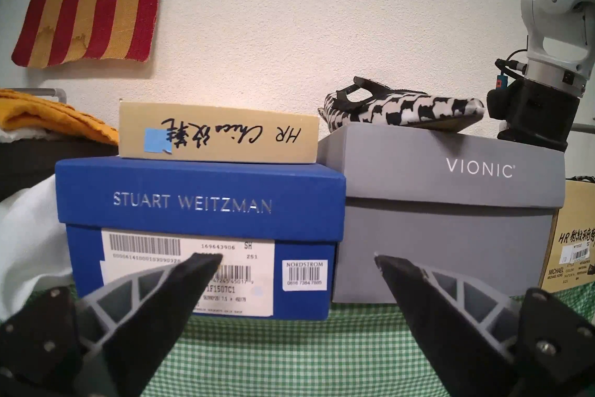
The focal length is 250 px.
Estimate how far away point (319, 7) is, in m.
0.424
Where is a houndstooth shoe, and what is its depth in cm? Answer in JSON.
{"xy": [408, 113], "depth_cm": 15.5}
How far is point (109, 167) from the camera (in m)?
0.129
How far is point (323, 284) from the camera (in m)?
0.148
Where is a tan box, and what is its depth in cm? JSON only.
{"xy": [156, 131], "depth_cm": 16.4}
